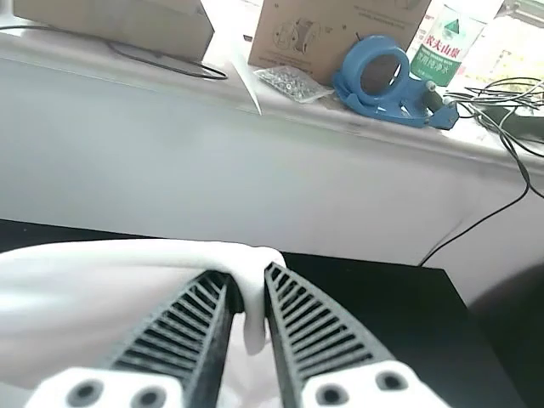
Taking depth into account, what's the distance between the surface at (359,195) and the blue tape dispenser located at (388,81)?
a. 6.3 inches b. 26.5 inches c. 16.4 inches d. 10.2 inches
-> a
I'd like the distance from the camera to the blue tape dispenser located at (388,81).
a. 10.1 inches b. 19.1 inches c. 5.3 inches d. 36.2 inches
-> b
When you look at this photo, can you tell me which of the two, the surface at (359,195) or the surface at (380,269), is positioned farther away from the camera that took it?
a. the surface at (380,269) b. the surface at (359,195)
-> a
